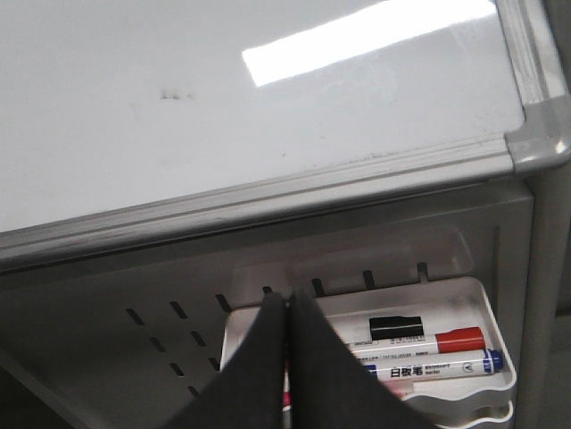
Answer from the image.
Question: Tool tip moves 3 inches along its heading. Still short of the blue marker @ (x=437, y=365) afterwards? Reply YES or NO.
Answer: YES.

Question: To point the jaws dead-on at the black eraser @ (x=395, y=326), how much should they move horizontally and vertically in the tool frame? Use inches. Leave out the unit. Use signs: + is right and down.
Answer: (3.2, 5.1)

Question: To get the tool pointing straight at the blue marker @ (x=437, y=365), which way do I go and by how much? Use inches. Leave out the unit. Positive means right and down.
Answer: (4.0, 5.4)

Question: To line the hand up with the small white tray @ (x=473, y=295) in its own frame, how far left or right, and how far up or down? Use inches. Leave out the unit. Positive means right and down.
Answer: (5.5, 4.2)

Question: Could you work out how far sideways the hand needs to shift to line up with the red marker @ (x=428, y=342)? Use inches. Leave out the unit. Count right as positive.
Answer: 4.0

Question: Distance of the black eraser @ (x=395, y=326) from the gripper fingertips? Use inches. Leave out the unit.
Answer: 9.2

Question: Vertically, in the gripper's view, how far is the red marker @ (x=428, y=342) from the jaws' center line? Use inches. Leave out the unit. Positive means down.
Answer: 5.1

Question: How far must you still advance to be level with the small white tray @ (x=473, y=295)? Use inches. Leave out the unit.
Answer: 7.1

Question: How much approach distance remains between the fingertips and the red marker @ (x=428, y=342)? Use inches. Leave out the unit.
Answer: 6.2

